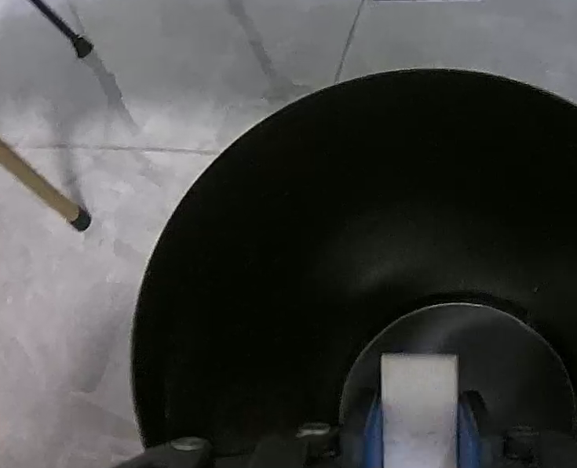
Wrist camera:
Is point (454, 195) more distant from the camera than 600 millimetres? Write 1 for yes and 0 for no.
0
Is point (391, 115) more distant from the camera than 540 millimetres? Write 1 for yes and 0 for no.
0
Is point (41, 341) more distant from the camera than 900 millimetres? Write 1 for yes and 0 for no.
0
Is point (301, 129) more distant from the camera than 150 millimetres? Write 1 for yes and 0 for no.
1
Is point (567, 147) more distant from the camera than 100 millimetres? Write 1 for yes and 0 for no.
1
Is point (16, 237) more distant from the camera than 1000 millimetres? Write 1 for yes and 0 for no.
0
